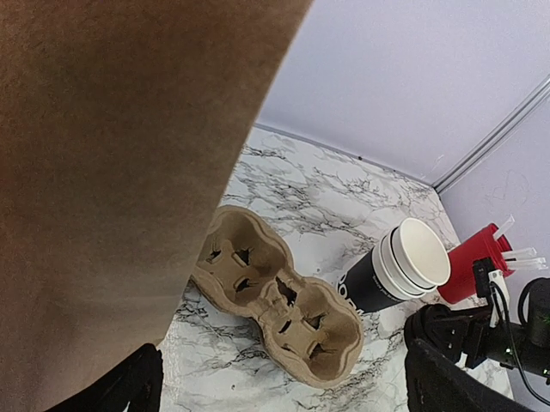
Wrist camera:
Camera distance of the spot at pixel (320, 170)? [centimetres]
Around 54.1 cm.
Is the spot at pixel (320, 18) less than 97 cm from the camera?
Yes.
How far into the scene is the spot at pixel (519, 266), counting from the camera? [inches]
Its depth is about 15.1 in.
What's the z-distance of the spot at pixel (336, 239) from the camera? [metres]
Around 0.454 m.
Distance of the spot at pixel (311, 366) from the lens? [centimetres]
Close to 27.9 cm.
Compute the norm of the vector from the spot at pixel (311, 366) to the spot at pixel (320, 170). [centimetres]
Somewhere around 36.1 cm.
